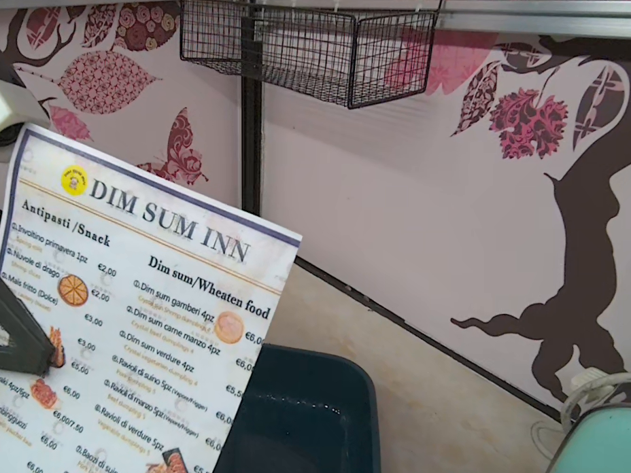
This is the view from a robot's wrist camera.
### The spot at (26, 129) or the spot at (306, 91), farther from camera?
the spot at (306, 91)

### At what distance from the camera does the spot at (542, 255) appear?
63.4 centimetres

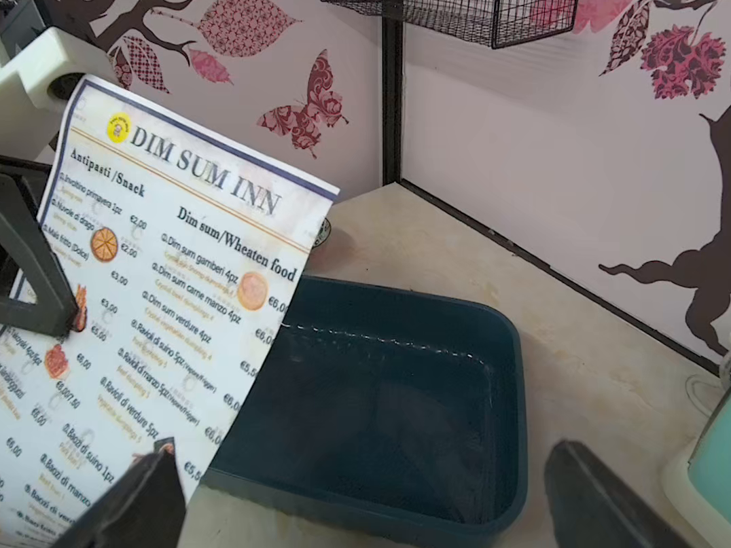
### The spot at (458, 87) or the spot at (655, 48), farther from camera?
the spot at (458, 87)

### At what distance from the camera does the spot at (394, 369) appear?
56.4 centimetres

